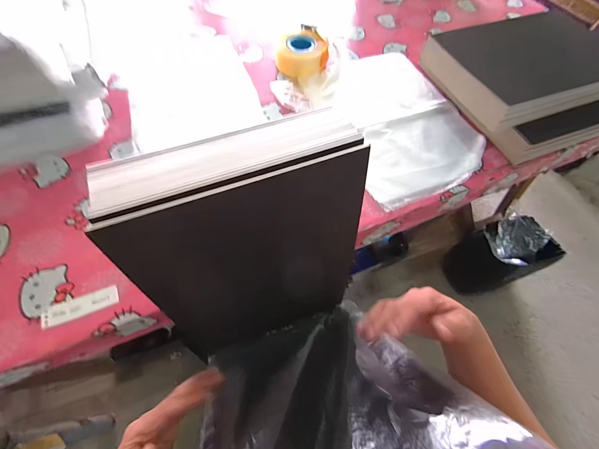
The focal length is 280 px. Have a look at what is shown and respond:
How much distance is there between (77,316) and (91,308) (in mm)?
23

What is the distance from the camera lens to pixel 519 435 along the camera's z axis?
206 mm

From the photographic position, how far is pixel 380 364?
0.322 m

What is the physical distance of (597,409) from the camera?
111.8 centimetres

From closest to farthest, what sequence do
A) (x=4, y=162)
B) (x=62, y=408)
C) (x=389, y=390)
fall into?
(x=389, y=390) → (x=4, y=162) → (x=62, y=408)

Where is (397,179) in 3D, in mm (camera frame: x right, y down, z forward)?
(209, -96, 587)

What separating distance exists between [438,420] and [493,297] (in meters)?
1.479

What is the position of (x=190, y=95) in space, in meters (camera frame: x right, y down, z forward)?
(-0.255, -0.302, 0.645)

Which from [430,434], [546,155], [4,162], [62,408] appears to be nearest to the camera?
[430,434]

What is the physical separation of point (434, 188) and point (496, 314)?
1.240 metres

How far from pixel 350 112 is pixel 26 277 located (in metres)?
0.689

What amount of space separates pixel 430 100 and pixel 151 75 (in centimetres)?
70.1

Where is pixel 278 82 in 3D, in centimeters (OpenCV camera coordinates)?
(-5.2, -35.0, 68.0)

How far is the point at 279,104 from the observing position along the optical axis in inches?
25.89

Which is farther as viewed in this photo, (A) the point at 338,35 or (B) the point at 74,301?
(A) the point at 338,35

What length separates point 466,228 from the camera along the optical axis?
122.8 cm

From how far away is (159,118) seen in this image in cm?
58.9

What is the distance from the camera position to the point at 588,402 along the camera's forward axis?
1.127 metres

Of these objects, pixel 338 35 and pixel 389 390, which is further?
pixel 338 35

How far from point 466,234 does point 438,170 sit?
2.691ft

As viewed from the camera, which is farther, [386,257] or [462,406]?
[386,257]

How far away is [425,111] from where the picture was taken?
2.183 feet

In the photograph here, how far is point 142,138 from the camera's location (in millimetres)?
565
